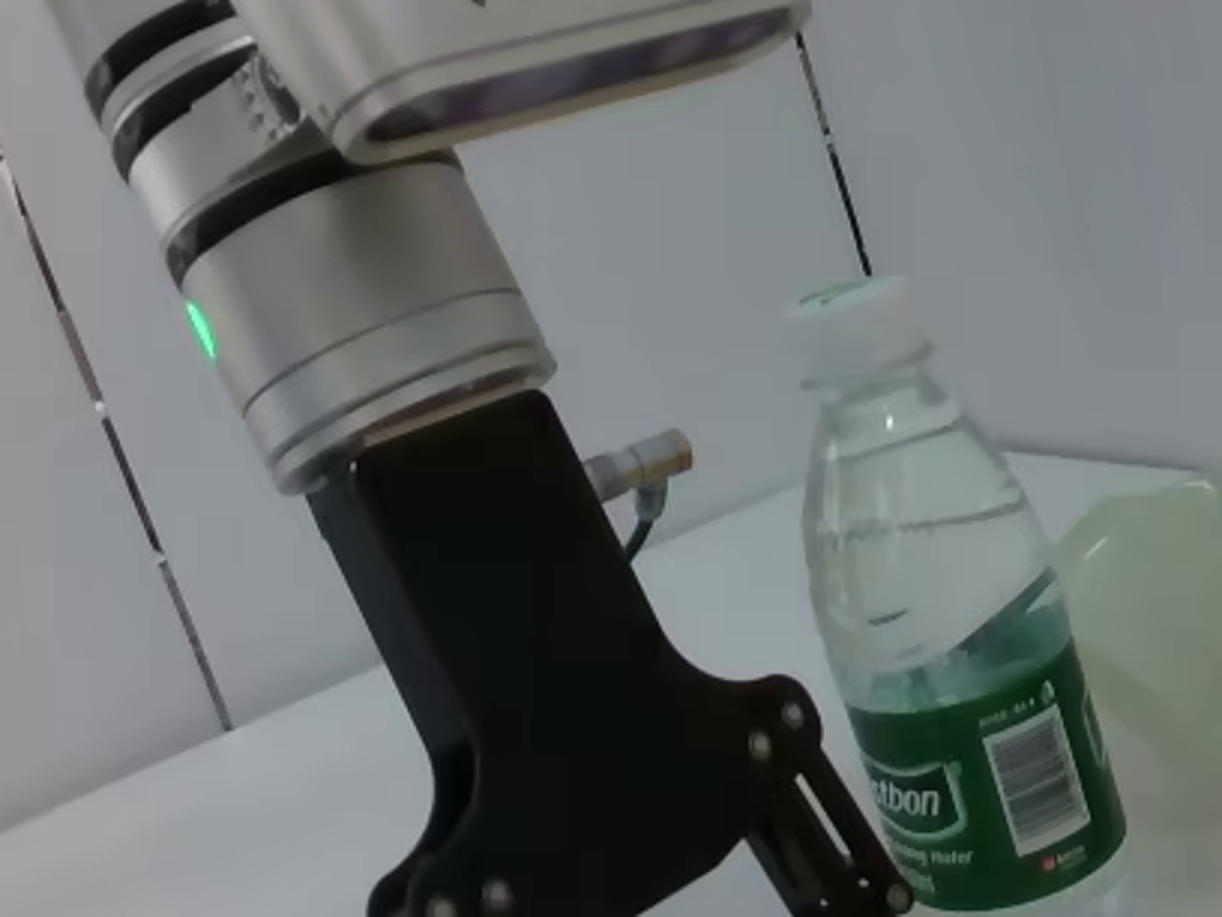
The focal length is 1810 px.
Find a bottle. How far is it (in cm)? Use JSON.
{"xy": [929, 570], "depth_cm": 42.9}
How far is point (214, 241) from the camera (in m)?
0.332
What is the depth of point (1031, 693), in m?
0.432
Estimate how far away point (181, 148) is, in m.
0.332
